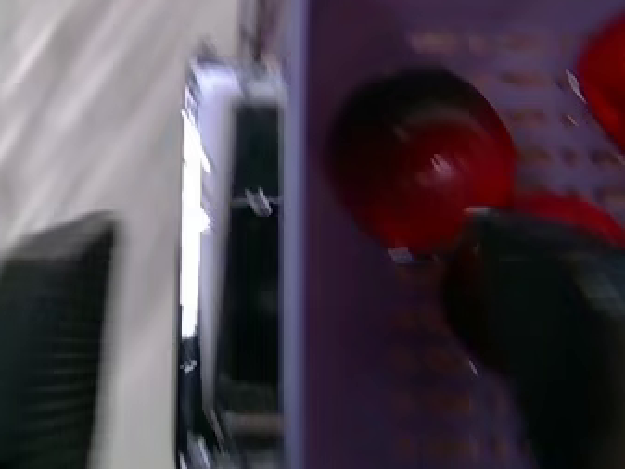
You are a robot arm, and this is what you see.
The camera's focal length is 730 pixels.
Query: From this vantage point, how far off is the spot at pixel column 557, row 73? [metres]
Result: 0.145
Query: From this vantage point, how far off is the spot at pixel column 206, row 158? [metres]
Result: 0.078
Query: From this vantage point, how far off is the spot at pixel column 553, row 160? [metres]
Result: 0.145
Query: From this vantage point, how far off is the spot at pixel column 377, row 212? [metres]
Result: 0.123
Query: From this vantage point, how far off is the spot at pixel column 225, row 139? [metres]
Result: 0.079
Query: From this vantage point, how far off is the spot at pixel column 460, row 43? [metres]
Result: 0.140
